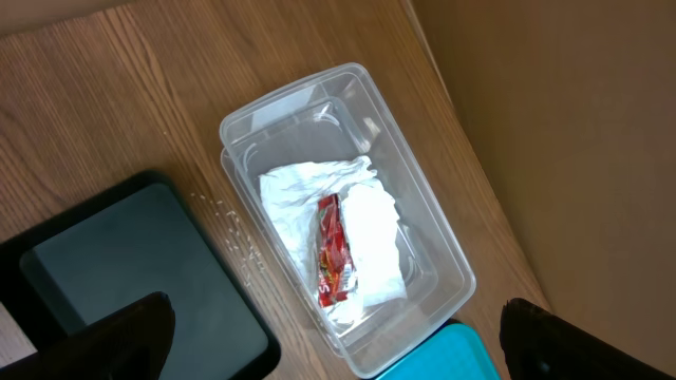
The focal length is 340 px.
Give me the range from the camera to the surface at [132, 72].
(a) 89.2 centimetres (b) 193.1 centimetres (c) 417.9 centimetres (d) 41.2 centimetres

d

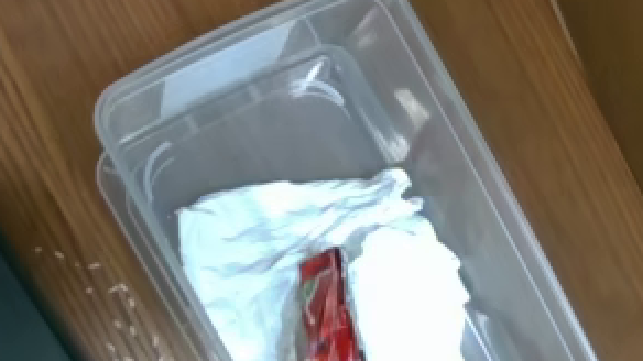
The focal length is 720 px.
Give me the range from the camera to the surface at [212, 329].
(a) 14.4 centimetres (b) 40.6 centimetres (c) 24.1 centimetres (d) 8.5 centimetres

b

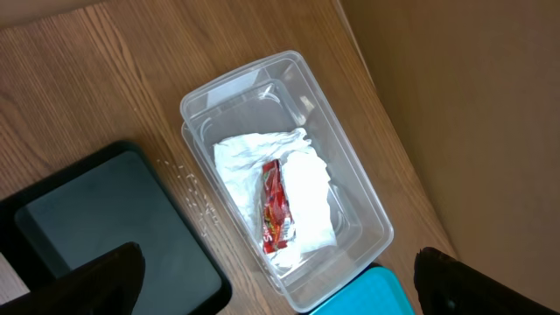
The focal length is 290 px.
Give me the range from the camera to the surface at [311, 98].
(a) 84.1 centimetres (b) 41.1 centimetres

b

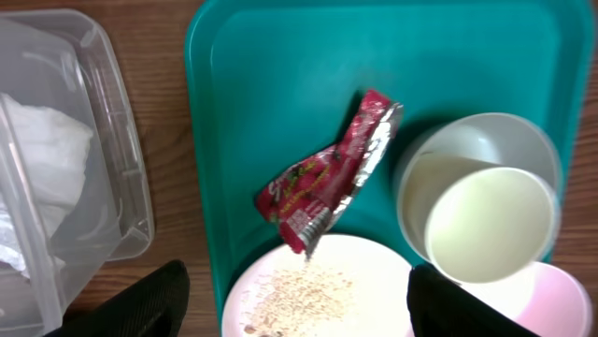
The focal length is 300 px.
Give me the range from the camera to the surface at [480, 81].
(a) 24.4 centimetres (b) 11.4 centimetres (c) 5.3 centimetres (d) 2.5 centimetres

a

